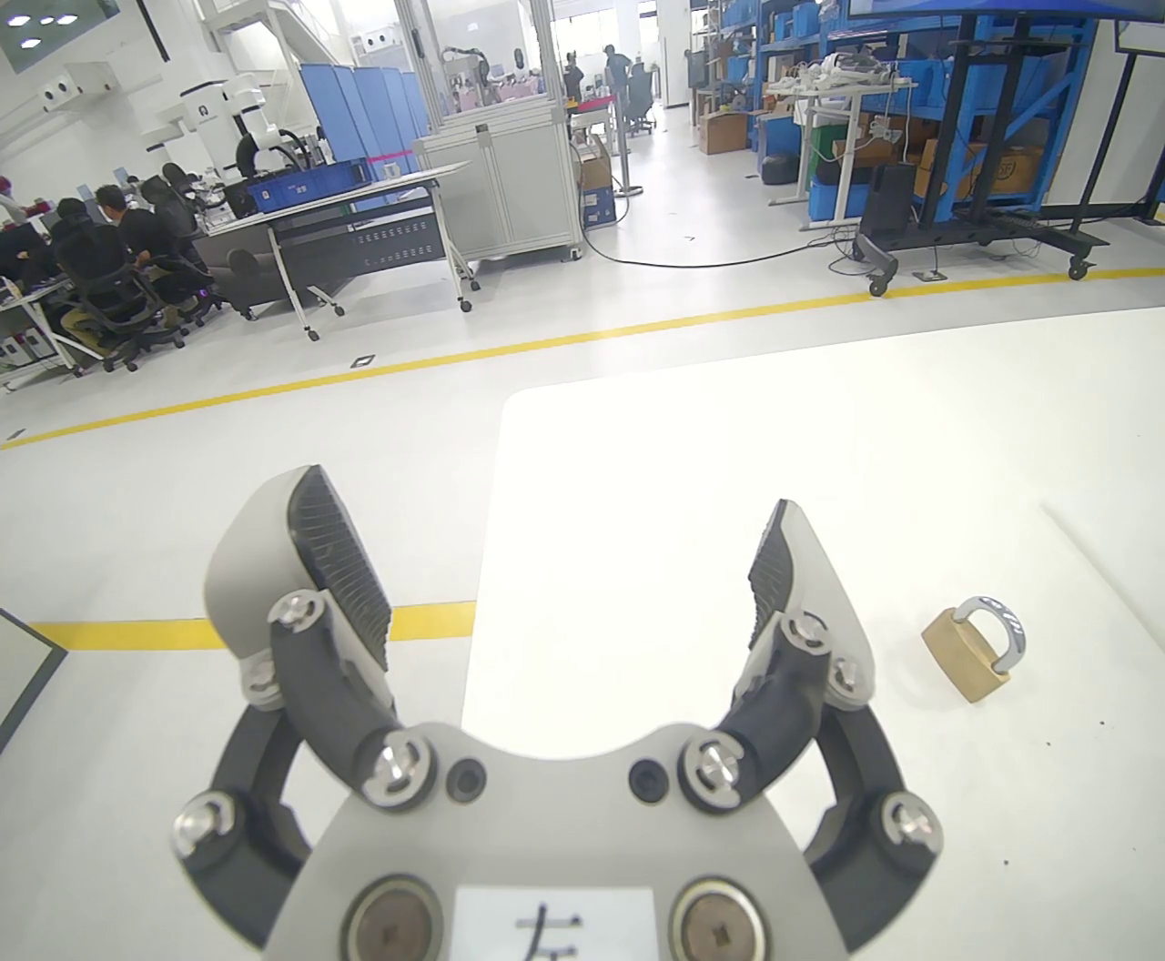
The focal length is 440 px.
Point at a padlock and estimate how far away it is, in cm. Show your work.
Location: (965, 655)
Endpoints: (954, 608), (1006, 681)
Size in pixels = sqrt((1006 - 954)**2 + (681 - 608)**2) = 90 px
Physical size ~ 4.3 cm
Distance = focal length * physical size / size in pixels = 440 * 4.3 / 90 = 21.0 cm
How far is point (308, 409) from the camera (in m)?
2.159
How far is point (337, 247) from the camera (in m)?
2.670
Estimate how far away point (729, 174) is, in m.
4.115
